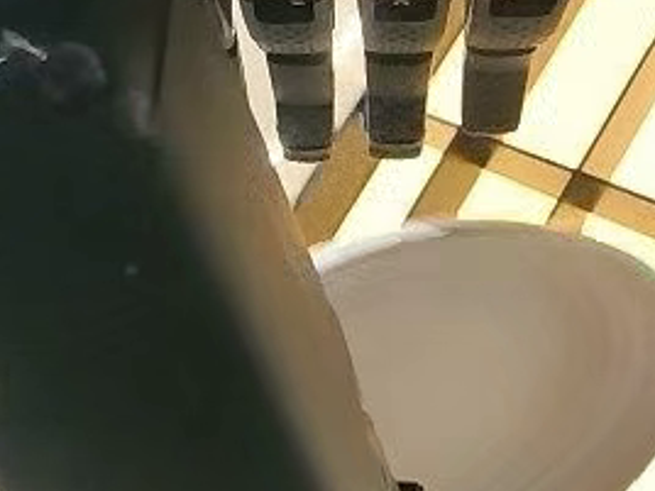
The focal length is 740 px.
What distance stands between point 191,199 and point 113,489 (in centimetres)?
2.9

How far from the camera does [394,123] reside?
175mm

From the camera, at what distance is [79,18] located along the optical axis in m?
0.049

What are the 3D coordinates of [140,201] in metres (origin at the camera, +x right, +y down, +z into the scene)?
(-0.013, -0.003, 0.052)

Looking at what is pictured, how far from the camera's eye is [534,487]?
31.8cm

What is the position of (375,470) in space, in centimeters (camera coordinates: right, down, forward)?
(0.6, 2.7, 8.8)

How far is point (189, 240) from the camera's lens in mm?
55

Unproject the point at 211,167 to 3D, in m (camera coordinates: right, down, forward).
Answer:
(-0.009, -0.006, 0.057)

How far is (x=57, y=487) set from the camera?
0.064 m

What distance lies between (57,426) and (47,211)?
0.020 meters

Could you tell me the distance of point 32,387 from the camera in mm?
58

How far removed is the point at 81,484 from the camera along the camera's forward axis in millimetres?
64

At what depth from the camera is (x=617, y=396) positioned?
0.297 meters

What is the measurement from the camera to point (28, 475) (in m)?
0.063
